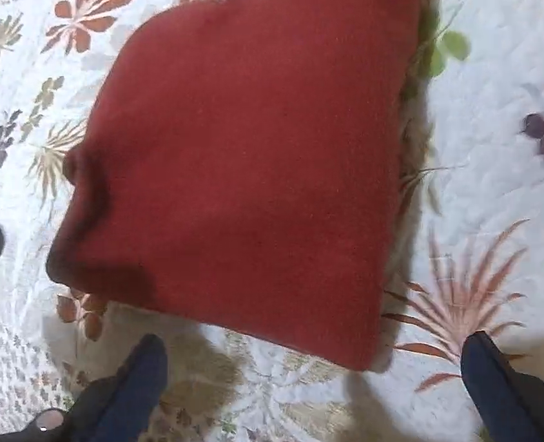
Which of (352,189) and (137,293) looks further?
(137,293)

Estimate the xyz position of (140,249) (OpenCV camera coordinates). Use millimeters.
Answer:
(-80, 17, 233)

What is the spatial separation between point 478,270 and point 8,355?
36.8 centimetres

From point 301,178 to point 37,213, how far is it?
253 millimetres

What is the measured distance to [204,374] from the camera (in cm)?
22.0

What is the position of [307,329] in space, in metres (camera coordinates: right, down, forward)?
(0.017, 0.054, 0.193)

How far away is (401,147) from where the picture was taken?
0.718 ft

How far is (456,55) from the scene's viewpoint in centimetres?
22.7

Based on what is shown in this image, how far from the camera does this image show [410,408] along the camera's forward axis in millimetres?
179

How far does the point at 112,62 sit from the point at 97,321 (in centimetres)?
23.5

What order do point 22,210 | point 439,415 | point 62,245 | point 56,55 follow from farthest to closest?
point 56,55, point 22,210, point 62,245, point 439,415

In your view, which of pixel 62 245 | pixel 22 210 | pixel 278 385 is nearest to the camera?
pixel 278 385

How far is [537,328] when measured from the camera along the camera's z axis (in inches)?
6.68

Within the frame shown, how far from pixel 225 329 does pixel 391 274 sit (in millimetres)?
99

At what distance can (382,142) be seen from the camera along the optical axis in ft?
0.659

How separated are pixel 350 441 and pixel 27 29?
595 mm

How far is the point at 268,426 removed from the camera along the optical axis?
0.198 meters

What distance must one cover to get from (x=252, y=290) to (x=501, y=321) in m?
0.133

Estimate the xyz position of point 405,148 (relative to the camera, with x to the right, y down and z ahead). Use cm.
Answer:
(7.7, -4.2, 21.9)

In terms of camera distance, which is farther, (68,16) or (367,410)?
(68,16)

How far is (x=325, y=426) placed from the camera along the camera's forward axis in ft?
0.620

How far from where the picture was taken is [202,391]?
0.713ft

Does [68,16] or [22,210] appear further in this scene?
[68,16]
